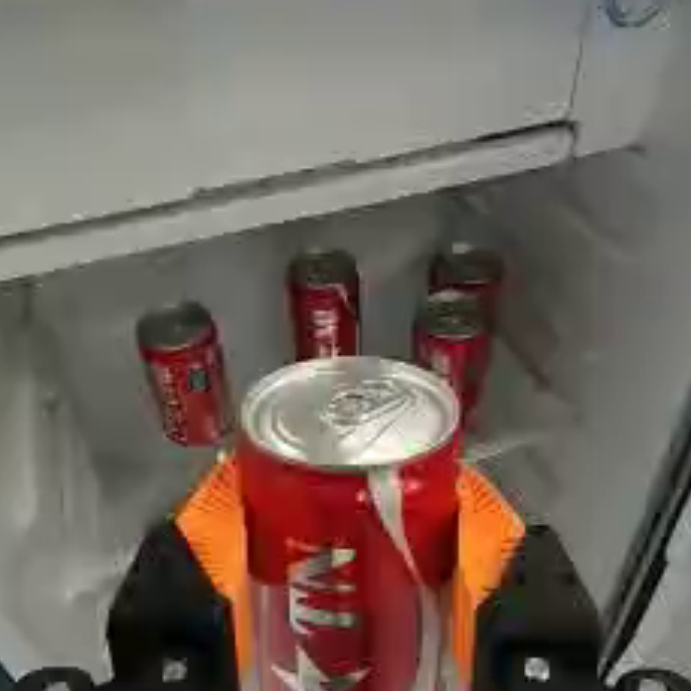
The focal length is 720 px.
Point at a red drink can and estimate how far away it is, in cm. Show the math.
Position in the image: (463, 267)
Edge pixels: (438, 255), (499, 293)
Size in the image = sqrt((499 - 438)^2 + (293 - 255)^2) = 72 px
Real size: about 5.8 cm
Depth = focal length * real size / size in the image = 720 * 5.8 / 72 = 58.0 cm
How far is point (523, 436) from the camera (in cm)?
56.1
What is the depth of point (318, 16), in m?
0.299
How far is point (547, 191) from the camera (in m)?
0.514
